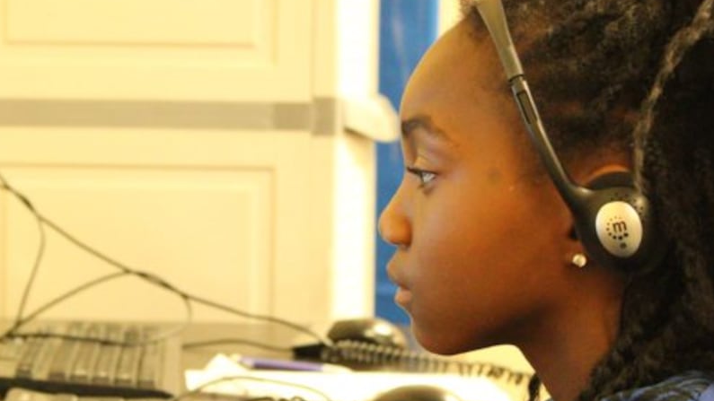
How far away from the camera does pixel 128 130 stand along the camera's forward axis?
2.63m

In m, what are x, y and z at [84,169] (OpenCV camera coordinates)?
(-0.45, -0.05, 2.63)

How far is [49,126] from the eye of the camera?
8.58 feet

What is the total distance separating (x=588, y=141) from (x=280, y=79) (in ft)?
5.80

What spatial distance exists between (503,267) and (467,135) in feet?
0.26

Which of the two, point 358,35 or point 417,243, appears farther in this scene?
point 358,35

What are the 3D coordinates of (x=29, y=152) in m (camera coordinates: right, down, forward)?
(-0.55, -0.08, 2.61)

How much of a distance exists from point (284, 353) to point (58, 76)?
2.60 feet

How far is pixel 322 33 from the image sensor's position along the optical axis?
263 centimetres

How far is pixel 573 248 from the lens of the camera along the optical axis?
0.90 m

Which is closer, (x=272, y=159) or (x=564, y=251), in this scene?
(x=564, y=251)

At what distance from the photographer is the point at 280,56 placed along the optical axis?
2639mm

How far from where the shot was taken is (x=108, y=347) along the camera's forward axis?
188cm

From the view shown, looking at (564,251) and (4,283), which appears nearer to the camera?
(564,251)

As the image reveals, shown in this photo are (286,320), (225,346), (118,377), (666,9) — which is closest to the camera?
(666,9)

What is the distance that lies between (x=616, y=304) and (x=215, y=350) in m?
1.16

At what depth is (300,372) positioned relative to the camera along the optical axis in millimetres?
1849

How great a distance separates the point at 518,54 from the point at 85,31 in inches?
70.5

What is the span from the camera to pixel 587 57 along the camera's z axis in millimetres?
894

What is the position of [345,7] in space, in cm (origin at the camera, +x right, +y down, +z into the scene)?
(-2, -33, 270)

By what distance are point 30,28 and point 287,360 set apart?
3.01 feet

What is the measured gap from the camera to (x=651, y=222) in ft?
2.85

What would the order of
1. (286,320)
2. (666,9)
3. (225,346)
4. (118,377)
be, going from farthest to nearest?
(286,320) → (225,346) → (118,377) → (666,9)
